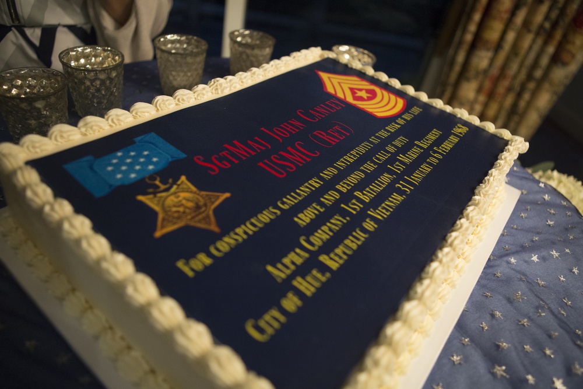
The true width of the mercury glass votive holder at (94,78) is 7.0 cm.
